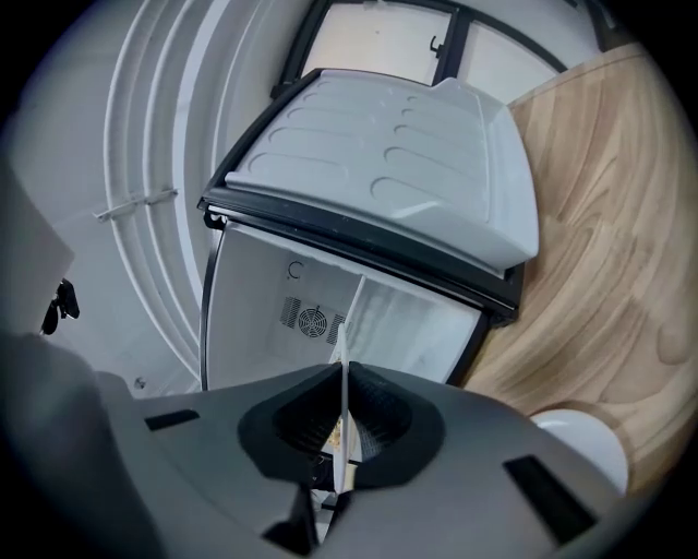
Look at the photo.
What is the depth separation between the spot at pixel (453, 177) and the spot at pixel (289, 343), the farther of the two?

11.3 inches

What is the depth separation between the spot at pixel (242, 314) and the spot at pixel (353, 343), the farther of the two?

4.1 inches

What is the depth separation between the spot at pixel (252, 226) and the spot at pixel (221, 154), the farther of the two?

14.9 inches

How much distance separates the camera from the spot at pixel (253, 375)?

14.6 inches

